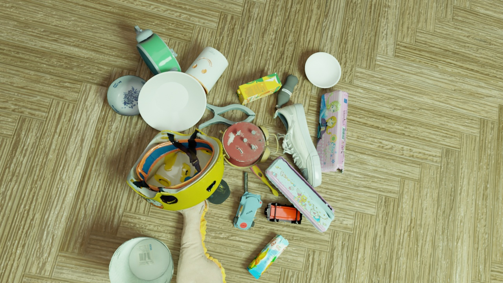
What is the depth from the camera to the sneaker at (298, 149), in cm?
99.6
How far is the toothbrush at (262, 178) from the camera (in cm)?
99.7
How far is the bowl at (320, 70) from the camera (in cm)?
106.9
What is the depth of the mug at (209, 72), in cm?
99.3
